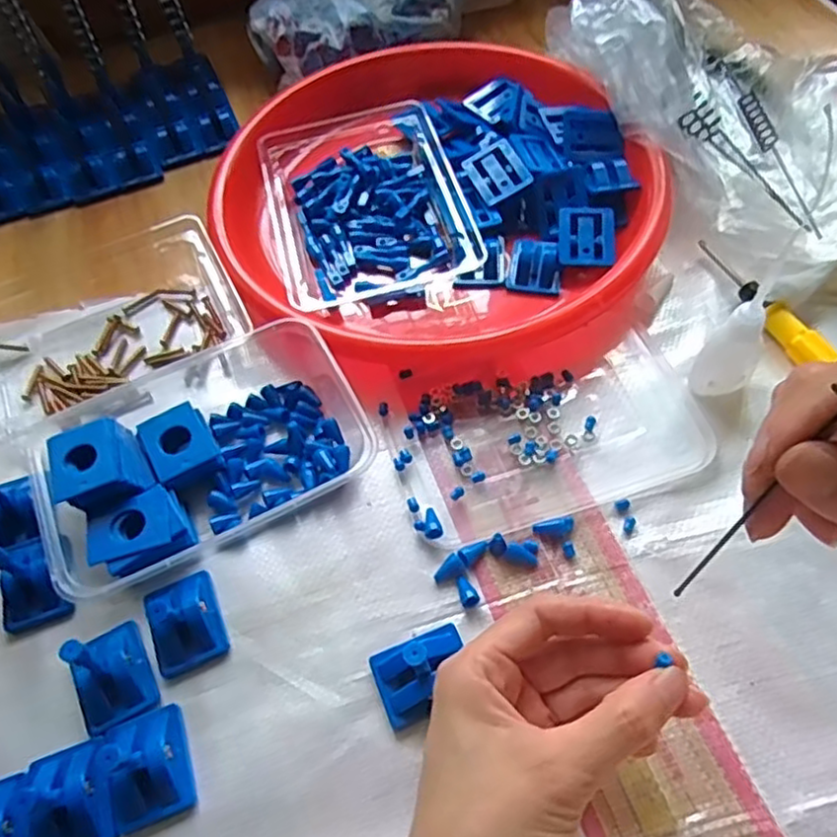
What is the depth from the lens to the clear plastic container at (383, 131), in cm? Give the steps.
Edges: (270, 231), (460, 186)
Physical span across the view ≈ 13.3 cm
Span in the image = √((460 - 270)² + (231 - 186)²) = 195 px
Focal length ≈ 680 px
Distance from the camera = focal length · physical span / span in the image = 680 · 13.3 / 195 = 46.4 cm
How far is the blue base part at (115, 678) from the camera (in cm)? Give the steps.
Edges: (70, 639), (105, 732)
Physical span across the view ≈ 4.5 cm
Span in the image = √((105 - 70)² + (732 - 639)²) = 99 px
Distance from the camera = focal length · physical span / span in the image = 680 · 4.5 / 99 = 30.9 cm
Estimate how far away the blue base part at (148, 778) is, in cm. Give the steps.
Edges: (137, 717), (159, 823)
Physical span across the view ≈ 4.8 cm
Span in the image = √((159 - 137)² + (823 - 717)²) = 108 px
Distance from the camera = focal length · physical span / span in the image = 680 · 4.8 / 108 = 30.2 cm
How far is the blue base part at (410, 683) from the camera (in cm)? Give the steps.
Edges: (374, 683), (463, 644)
Physical span across the view ≈ 4.4 cm
Span in the image = √((463 - 374)² + (683 - 644)²) = 97 px
Distance from the camera = focal length · physical span / span in the image = 680 · 4.4 / 97 = 30.8 cm
